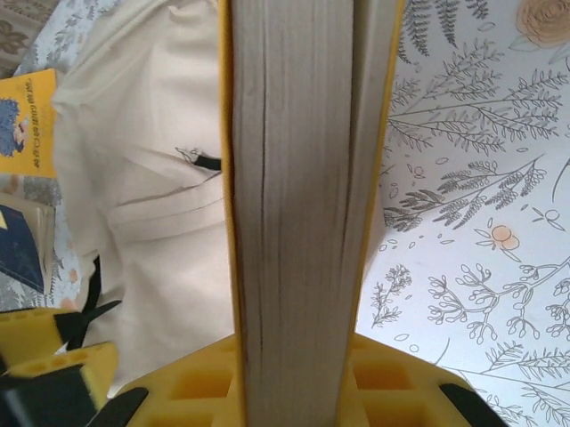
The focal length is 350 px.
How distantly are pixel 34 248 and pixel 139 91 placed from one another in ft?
1.142

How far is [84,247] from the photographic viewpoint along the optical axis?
43.0cm

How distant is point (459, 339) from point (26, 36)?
2.304ft

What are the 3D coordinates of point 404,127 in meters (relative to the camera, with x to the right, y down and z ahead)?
(0.086, -0.063, 0.254)

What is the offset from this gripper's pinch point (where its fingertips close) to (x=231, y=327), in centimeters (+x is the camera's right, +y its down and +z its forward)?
(-5.2, 6.8, 22.1)

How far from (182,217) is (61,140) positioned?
0.207m

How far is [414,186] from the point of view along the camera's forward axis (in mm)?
252

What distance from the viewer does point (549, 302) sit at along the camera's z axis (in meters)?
0.214

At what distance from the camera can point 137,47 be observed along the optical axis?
296mm

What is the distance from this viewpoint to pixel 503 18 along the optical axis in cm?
22.1

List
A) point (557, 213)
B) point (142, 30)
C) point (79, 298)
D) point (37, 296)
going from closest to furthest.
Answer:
point (557, 213) < point (142, 30) < point (79, 298) < point (37, 296)

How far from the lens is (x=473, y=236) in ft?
0.766

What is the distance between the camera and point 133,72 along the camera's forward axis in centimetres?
30.0

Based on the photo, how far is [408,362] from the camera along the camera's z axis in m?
0.070

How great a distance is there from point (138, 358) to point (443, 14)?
0.377 m

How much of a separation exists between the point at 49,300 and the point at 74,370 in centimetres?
38.6

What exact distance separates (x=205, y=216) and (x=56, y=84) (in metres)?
0.319

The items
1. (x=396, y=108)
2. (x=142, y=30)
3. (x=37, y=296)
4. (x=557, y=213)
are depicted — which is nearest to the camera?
(x=557, y=213)

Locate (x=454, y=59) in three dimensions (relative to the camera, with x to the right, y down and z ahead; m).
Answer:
(0.114, -0.105, 0.236)

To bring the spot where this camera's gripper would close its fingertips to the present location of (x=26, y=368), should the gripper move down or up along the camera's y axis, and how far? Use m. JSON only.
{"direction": "down", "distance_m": 0.055}

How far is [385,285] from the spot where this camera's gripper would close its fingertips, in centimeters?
18.7

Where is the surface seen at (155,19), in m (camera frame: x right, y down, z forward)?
(-0.114, -0.167, 0.297)

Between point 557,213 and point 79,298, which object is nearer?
point 557,213

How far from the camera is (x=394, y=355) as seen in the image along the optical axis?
0.241 ft

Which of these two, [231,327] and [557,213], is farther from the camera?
[231,327]

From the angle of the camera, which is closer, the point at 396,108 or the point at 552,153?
the point at 552,153

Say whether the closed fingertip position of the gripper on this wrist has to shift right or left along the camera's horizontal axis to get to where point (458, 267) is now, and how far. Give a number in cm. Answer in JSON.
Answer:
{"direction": "right", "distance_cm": 11.7}
